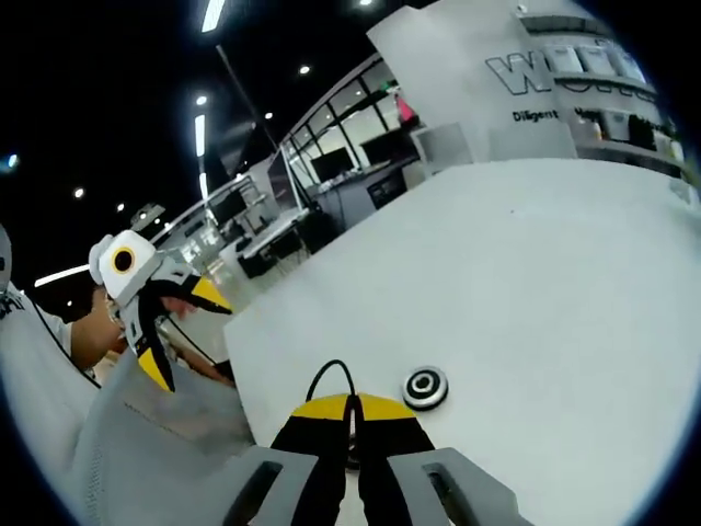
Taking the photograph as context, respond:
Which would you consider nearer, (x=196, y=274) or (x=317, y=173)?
(x=196, y=274)

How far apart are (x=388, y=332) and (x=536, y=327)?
0.588ft

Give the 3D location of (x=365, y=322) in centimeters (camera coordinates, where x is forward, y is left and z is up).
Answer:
(32.0, -1.7, -5.9)

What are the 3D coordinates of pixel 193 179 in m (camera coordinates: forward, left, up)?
(3.731, 3.408, 2.169)

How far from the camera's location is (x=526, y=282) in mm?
234

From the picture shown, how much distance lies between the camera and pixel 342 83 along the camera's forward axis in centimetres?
275.7

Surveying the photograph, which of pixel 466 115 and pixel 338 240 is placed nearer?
pixel 338 240

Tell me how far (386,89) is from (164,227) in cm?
561.0

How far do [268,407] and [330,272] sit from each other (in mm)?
328

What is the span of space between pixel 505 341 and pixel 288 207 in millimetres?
834

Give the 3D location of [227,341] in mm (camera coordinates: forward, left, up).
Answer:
(468, 291, -140)

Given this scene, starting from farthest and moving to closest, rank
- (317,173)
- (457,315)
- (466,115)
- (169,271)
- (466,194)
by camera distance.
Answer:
(317,173), (466,115), (466,194), (457,315), (169,271)

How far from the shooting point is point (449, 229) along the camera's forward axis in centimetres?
43.9

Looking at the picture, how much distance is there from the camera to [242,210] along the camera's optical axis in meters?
3.335

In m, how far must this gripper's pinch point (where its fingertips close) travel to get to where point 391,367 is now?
0.122

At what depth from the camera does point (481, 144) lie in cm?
174.5

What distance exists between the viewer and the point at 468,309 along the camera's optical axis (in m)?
0.252

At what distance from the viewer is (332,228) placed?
2651 millimetres

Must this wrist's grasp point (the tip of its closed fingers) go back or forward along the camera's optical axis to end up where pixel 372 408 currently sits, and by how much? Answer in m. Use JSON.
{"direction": "back", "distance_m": 0.040}

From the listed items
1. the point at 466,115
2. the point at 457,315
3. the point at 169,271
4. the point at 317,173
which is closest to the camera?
the point at 169,271

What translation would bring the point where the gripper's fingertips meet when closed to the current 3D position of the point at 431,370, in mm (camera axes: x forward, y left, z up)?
(64, -66, -19)

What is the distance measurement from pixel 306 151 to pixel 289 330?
5.181 metres

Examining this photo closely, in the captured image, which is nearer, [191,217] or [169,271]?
[169,271]

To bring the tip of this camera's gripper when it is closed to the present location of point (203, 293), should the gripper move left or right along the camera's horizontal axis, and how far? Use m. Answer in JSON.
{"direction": "left", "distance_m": 0.138}

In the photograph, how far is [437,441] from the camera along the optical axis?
0.147 meters

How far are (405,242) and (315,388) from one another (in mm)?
343

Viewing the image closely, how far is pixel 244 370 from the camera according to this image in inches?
13.52
